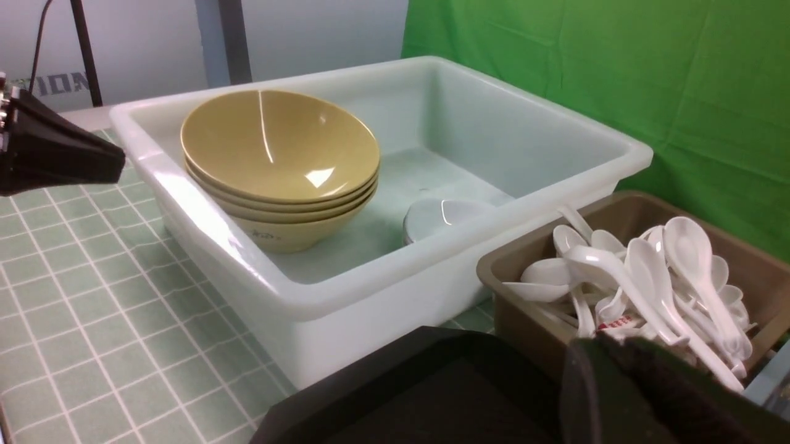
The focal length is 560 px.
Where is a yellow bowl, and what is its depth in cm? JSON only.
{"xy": [281, 148], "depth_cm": 71.3}
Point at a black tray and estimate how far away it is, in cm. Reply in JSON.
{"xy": [445, 387], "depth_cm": 52.8}
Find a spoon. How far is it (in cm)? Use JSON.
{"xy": [687, 242], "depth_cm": 56.3}
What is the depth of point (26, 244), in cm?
64.1
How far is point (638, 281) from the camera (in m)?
0.517
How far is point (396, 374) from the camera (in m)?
0.513
